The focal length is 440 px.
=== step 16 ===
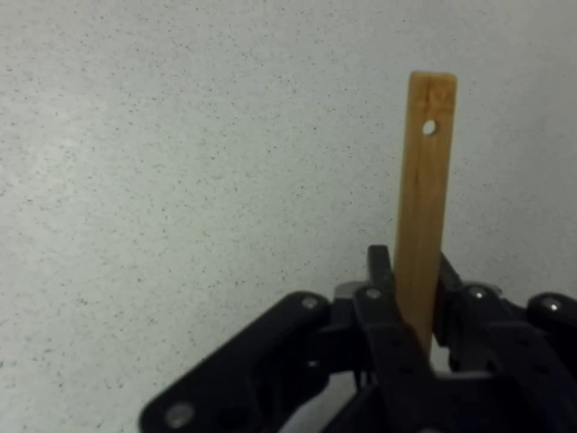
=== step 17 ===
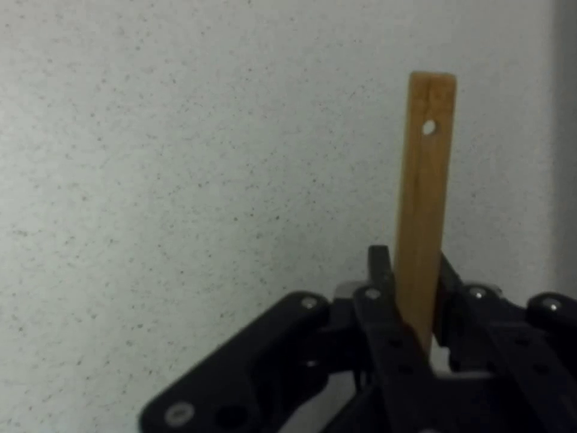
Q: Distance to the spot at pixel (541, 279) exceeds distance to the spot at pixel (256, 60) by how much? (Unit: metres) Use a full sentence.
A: The depth of the spot at pixel (541, 279) exceeds that of the spot at pixel (256, 60) by 0.058m.
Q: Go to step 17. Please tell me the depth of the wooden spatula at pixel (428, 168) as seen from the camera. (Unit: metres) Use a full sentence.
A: The camera's distance to the wooden spatula at pixel (428, 168) comes out to 0.127m.
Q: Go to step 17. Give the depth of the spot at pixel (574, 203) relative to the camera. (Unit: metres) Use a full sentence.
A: The range from the camera to the spot at pixel (574, 203) is 0.406m.
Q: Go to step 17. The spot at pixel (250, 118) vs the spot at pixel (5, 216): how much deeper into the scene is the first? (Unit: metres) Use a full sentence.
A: From the camera, the spot at pixel (250, 118) is more distant than the spot at pixel (5, 216) by 0.067m.
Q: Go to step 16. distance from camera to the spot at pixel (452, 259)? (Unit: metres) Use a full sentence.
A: The camera is separated from the spot at pixel (452, 259) by 0.383m.
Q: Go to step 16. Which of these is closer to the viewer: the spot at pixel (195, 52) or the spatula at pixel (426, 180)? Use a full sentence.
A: Between the spot at pixel (195, 52) and the spatula at pixel (426, 180), the one that comes first in depth is the spatula at pixel (426, 180).
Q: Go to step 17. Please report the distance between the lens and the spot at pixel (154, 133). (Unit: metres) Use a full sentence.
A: The depth at the spot at pixel (154, 133) is 0.266m.
